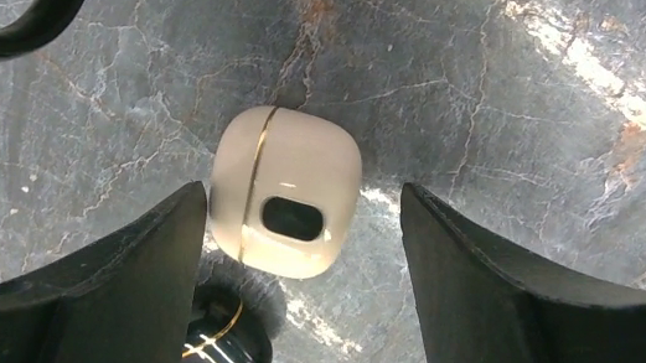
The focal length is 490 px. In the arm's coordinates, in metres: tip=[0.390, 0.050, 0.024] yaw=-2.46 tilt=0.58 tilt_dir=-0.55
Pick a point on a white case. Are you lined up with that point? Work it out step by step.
White case: pixel (287, 169)
Going straight down, the gripper lands at: (302, 193)
Offset right in the image ≈ -0.003 m
Offset up in the image ≈ 0.013 m
Image right, in the arm's axes = (cos(yaw), sin(yaw)) = (cos(-2.46), sin(-2.46)) = (-0.777, -0.630)
Image up, in the arm's axes = (-sin(yaw), cos(yaw)) = (0.630, -0.777)
Move = offset right × image right + offset up × image up = -0.003 × (-0.777, -0.630) + 0.013 × (0.630, -0.777) = (0.011, -0.008) m
Goal = tip + move = (0.390, 0.050) + (0.011, -0.008) = (0.401, 0.042) m
Length of the move = √(0.011² + (-0.008)²) = 0.014 m
Lined up (within 0.02 m)? 0.014 < 0.02, so yes
